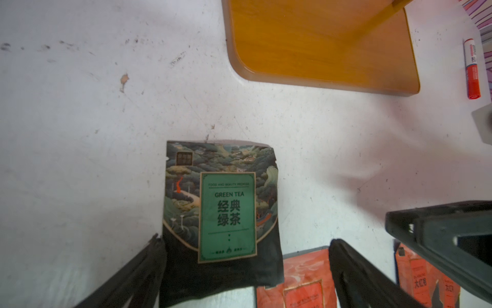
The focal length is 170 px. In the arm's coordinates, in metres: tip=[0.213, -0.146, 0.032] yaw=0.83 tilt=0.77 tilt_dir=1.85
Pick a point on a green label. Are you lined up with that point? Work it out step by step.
Green label: pixel (226, 216)
Where the gripper would land, going straight down: (235, 239)
Error right in the picture ≈ -0.006 m
Error up in the picture ≈ 0.014 m
Picture right, in the arm's axes = (cos(yaw), sin(yaw)) = (cos(0.83), sin(0.83)) = (0.675, 0.738)
Picture up, in the arm's axes = (-sin(yaw), cos(yaw)) = (-0.738, 0.675)
Move = error right × picture right + error up × picture up = -0.006 × (0.675, 0.738) + 0.014 × (-0.738, 0.675) = (-0.014, 0.005) m
Target = tip + move = (0.213, -0.146) + (-0.014, 0.005) = (0.199, -0.141) m
Length of the move = √((-0.014)² + 0.005²) = 0.015 m
Lined up (within 0.02 m)? 0.015 < 0.02, so yes
